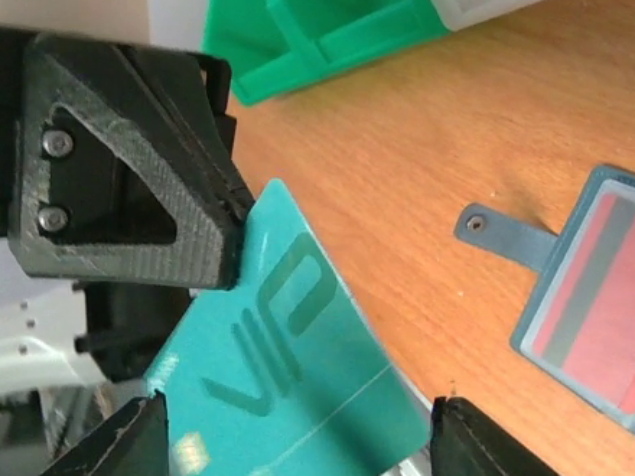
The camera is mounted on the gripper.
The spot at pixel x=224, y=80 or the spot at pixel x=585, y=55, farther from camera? the spot at pixel x=585, y=55
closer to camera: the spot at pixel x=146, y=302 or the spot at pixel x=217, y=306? the spot at pixel x=217, y=306
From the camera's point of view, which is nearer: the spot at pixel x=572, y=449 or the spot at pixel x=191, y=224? the spot at pixel x=191, y=224
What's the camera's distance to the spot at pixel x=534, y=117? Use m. 0.316 m
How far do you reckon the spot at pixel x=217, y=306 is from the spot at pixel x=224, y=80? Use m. 0.103 m
